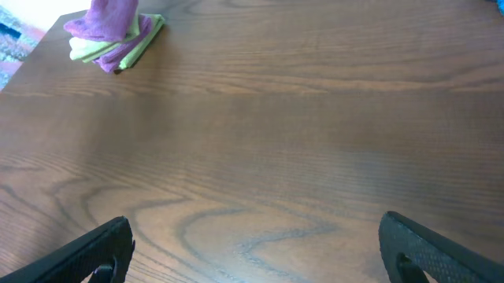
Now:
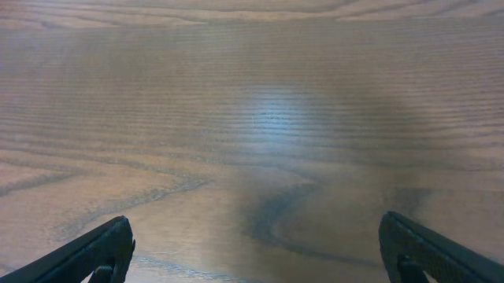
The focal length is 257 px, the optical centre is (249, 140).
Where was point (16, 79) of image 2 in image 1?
[196, 133]
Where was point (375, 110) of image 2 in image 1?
[485, 185]
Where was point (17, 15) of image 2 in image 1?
[190, 82]
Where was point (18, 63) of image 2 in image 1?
[196, 121]
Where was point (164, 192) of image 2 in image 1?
[304, 232]
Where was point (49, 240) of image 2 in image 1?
[232, 252]
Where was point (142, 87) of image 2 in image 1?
[282, 147]
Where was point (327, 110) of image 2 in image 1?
[437, 181]
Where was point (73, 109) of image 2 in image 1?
[236, 160]
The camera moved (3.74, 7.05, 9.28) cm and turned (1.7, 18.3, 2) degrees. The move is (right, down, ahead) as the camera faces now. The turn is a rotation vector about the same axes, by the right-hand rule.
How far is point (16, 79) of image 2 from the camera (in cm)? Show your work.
In image 1: (196, 133)
Lens distortion: small
Without the rotation = (196, 133) rotated by (-1.7, -18.3, -2) degrees = (101, 144)
Disparity in x = 101 - 16 = 85 px
Pixels from centre = 101 - 249 = -148 px
Depth = (focal length * move right - pixels from centre * move ahead) / disparity = (257 * 3.74 - (-148) * 9.28) / 85 = (961.18 - (-1373.44)) / 85 = 2334.62 / 85 = 27.5 cm
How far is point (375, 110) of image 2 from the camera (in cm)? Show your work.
In image 1: (485, 185)
Lens distortion: small
Without the rotation = (485, 185) rotated by (-1.7, -18.3, -2) degrees = (367, 178)
Disparity in y = 178 - 110 = 68 px
Pixels from centre = 178 - 140 = 38 px
Depth = (focal length * move down - pixels from centre * move ahead) / disparity = (257 * 7.05 - 38 * 9.28) / 68 = (1811.85 - 352.64) / 68 = 1459.21 / 68 = 21.5 cm
